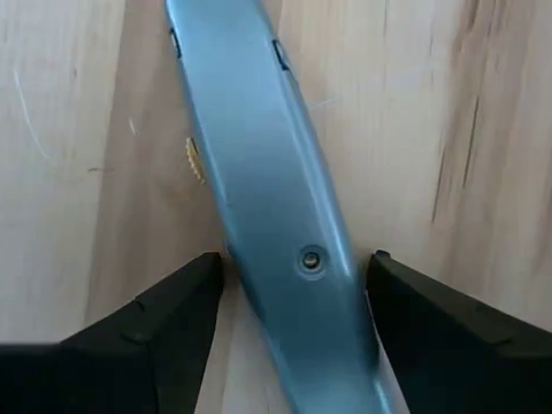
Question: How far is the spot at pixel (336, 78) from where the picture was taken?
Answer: About 10.7 cm

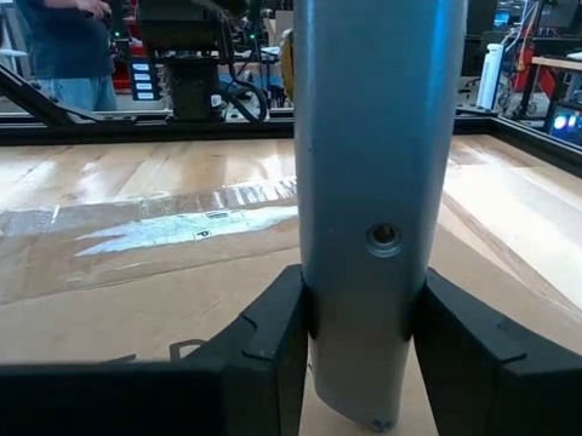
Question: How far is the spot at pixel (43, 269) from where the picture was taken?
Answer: About 22.8 cm

